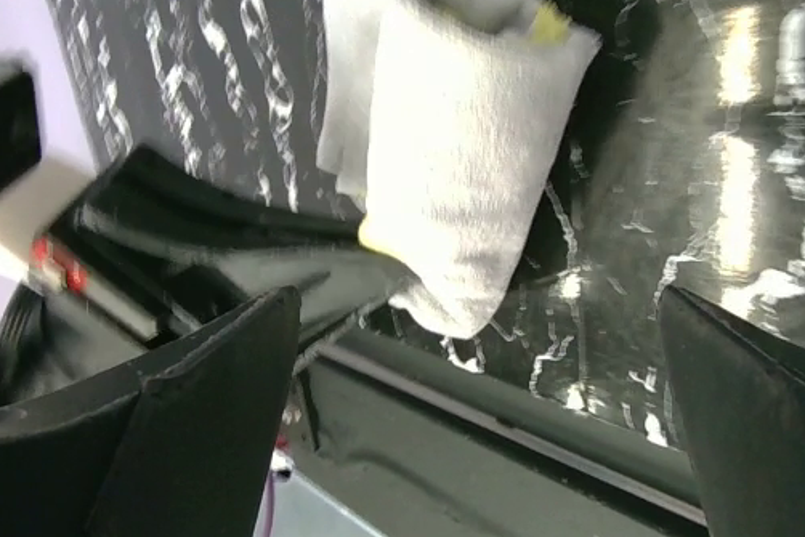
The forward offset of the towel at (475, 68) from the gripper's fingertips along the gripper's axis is 3.1 in.
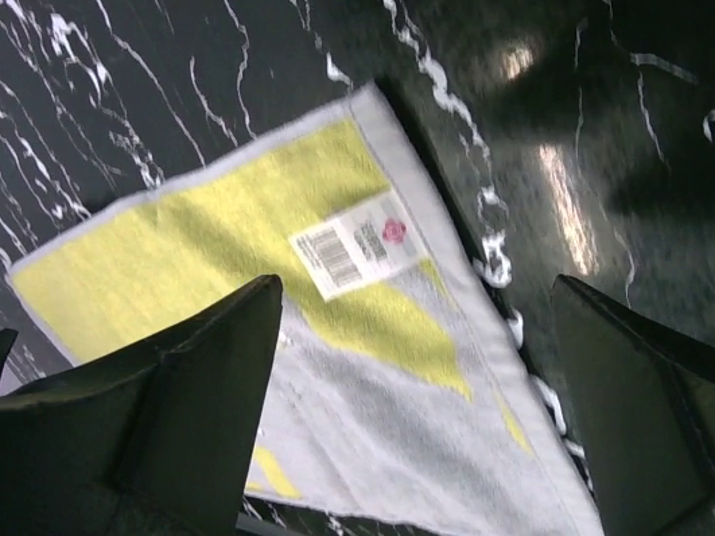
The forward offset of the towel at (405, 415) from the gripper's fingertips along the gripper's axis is 0.6 in.
